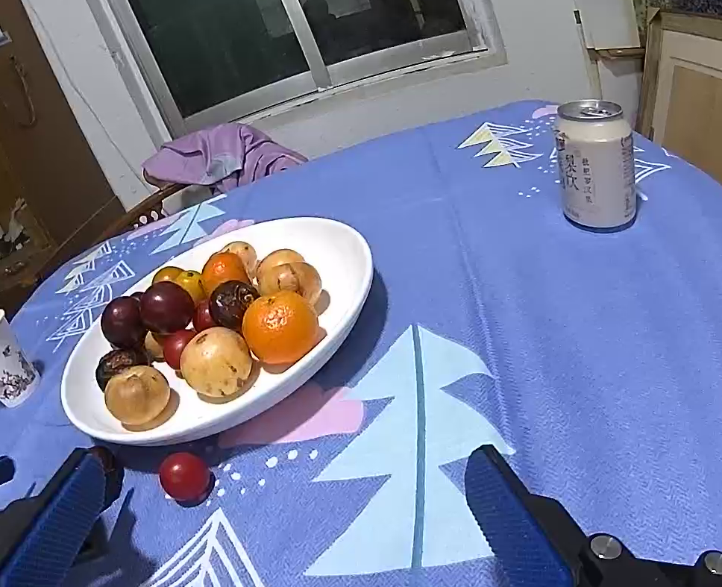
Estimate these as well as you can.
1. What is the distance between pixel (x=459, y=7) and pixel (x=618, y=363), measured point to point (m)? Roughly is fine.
Roughly 1.45 m in a straight line.
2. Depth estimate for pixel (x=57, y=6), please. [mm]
Around 1048 mm.
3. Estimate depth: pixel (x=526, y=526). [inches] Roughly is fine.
I'd say 3 in.
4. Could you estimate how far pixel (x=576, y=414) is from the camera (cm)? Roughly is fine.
The camera is 20 cm from pixel (x=576, y=414).
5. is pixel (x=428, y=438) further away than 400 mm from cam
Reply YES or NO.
NO
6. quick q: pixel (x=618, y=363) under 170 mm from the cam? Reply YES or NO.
NO
